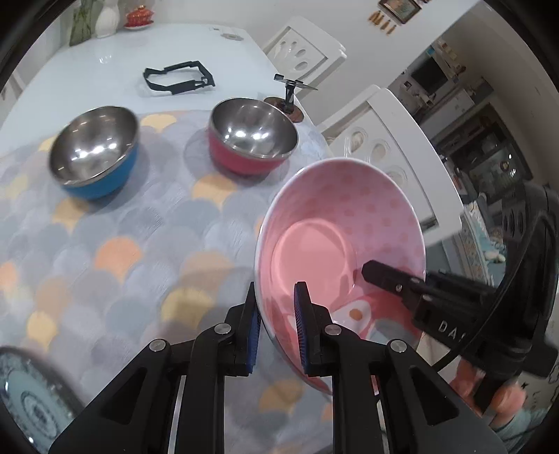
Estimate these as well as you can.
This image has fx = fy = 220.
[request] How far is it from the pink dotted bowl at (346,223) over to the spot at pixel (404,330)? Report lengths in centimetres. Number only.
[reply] 10.0
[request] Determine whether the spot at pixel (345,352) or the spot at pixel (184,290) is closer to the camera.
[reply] spot at pixel (345,352)
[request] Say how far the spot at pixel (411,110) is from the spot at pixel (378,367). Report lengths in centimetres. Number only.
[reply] 522.6
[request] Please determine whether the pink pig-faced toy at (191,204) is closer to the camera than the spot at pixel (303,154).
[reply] not in the image
